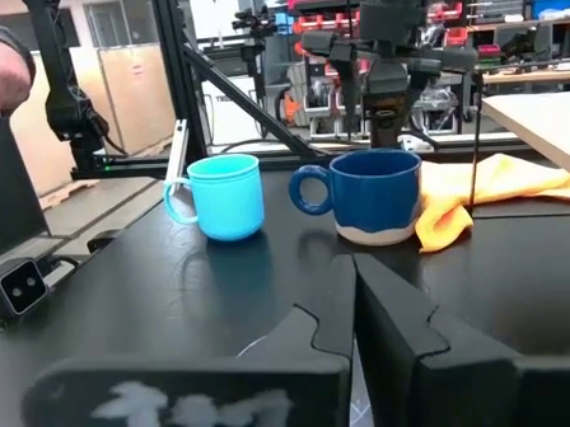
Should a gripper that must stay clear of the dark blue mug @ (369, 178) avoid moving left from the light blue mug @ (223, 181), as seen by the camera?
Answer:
no
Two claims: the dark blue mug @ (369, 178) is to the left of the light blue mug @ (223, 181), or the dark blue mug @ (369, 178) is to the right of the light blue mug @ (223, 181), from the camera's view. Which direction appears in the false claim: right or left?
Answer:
left
